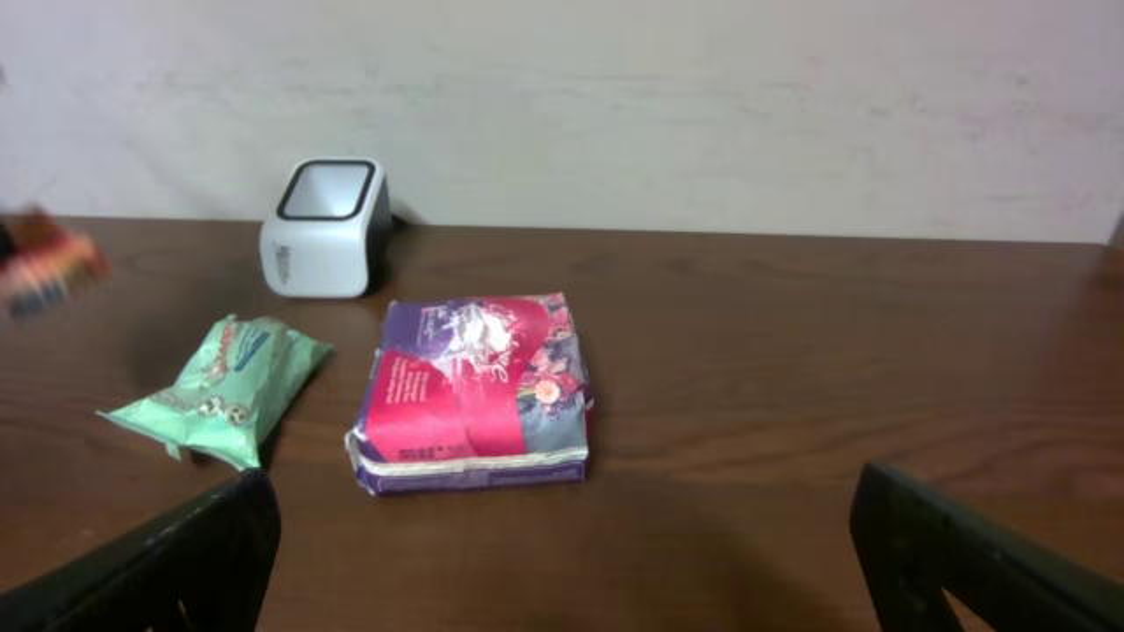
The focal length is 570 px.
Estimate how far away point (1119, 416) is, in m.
0.36
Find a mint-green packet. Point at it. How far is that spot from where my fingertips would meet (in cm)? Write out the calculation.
Where the fingertips would meet: at (555, 522), depth ≈ 9.5 cm
Mint-green packet: at (213, 415), depth ≈ 30.9 cm
Forward = object depth - fingertip depth = 30.9 - 9.5 = 21.4 cm
Right of the fingertips ≈ -18.7 cm
Down from the fingertips ≈ 2.1 cm
Total distance = √(forward² + right² + down²) = √(21.4² + (-18.7)² + 2.1²) = 28.5 cm
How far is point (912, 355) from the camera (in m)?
0.42
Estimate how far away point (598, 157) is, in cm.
57.0
